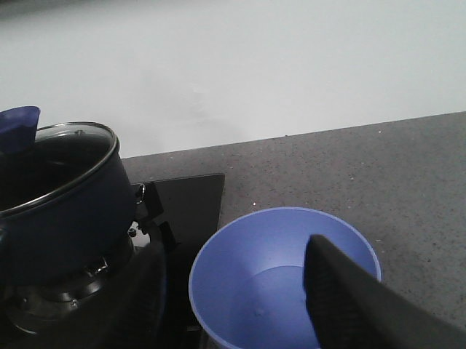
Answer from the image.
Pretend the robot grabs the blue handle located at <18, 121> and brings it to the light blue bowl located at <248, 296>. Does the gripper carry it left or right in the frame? right
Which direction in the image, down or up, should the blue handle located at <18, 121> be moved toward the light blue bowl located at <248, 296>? down
